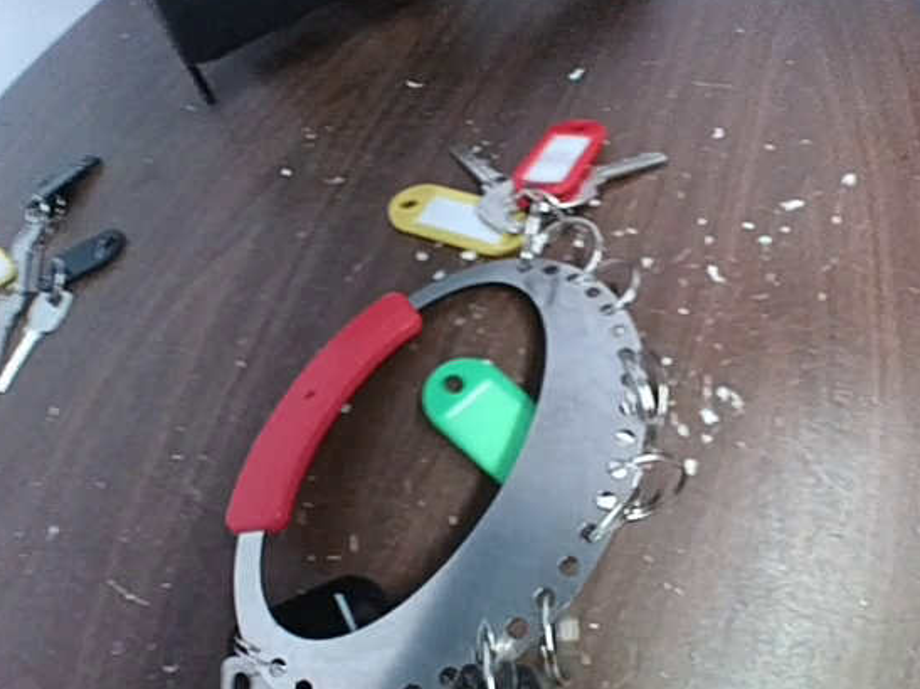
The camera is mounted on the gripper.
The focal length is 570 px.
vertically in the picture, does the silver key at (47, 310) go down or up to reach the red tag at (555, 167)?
up
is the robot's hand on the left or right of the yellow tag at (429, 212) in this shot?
right
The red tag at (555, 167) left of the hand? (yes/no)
no
